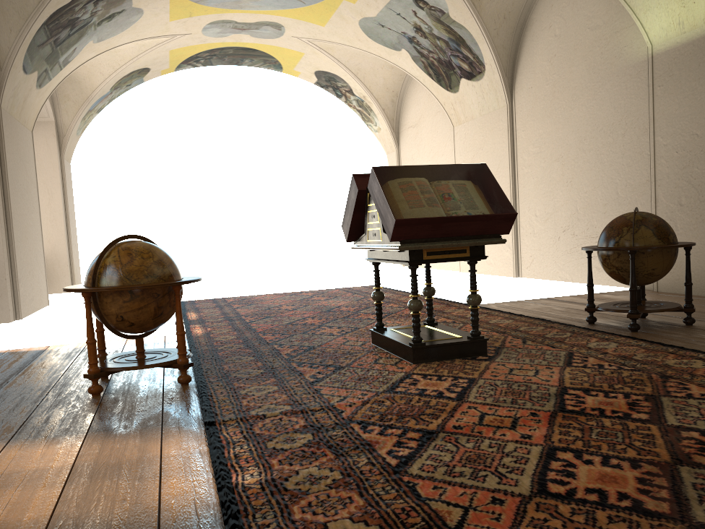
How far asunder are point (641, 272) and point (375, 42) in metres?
12.7

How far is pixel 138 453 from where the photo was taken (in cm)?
410

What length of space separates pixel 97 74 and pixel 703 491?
780 inches

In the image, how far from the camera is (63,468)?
3901 mm

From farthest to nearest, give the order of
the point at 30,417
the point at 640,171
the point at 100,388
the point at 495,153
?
the point at 495,153 > the point at 640,171 > the point at 100,388 > the point at 30,417

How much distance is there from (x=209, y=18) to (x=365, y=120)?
25.6 feet

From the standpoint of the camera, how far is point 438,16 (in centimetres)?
1536

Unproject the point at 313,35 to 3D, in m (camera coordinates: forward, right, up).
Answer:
(19.23, -1.17, 6.79)

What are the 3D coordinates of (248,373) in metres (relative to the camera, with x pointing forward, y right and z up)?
(6.24, -1.02, -1.06)

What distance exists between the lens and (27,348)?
8856 millimetres

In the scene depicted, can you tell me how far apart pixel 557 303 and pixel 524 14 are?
25.0 feet

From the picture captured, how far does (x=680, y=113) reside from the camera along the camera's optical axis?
34.2 ft

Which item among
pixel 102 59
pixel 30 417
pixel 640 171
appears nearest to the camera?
pixel 30 417

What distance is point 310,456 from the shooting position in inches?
149

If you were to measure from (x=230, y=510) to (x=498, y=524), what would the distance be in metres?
1.28

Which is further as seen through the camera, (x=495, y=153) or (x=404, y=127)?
(x=404, y=127)

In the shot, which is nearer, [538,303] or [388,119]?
[538,303]

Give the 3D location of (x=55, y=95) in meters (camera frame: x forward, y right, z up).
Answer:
(19.31, -8.85, 5.03)

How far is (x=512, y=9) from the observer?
14492 millimetres

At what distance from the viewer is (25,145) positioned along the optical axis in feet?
48.0

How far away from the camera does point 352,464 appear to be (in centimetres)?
361

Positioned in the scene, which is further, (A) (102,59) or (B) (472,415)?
(A) (102,59)

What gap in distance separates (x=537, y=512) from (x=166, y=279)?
418 cm
